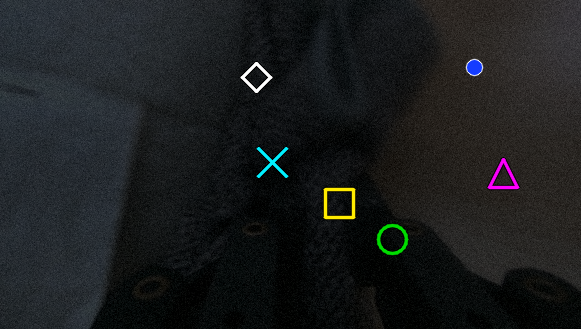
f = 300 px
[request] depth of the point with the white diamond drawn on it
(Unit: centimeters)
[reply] 9.3 centimetres
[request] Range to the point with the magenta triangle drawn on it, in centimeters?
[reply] 13.1 centimetres
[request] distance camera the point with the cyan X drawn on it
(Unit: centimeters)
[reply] 9.3 centimetres
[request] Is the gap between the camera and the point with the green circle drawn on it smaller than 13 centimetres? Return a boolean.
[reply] true
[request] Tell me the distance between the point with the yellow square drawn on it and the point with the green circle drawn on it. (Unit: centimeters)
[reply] 1.8 centimetres
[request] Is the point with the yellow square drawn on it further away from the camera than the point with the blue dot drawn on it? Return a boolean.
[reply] false
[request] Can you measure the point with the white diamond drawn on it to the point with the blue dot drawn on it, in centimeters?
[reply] 13.4 centimetres
